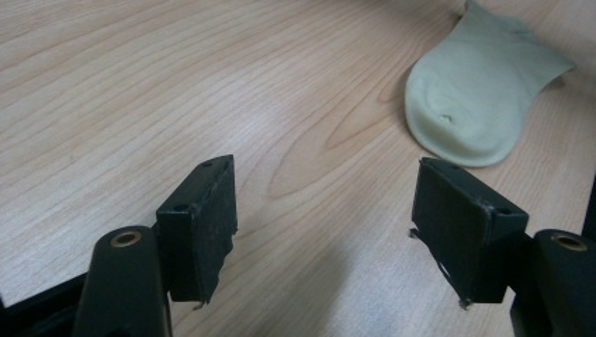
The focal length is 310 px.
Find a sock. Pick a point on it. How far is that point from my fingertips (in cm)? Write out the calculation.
Where the fingertips would meet: pixel (325, 186), depth ≈ 11.2 cm
Sock: pixel (477, 80), depth ≈ 20.2 cm
Ahead = object depth - fingertip depth = 20.2 - 11.2 = 9.0 cm
Right of the fingertips ≈ 11.0 cm
Down from the fingertips ≈ -6.5 cm
Total distance = √(ahead² + right² + down²) = √(9.0² + 11.0² + (-6.5)²) = 15.6 cm
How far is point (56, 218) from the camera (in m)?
0.102
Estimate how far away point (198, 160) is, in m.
0.125
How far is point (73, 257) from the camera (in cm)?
9.8
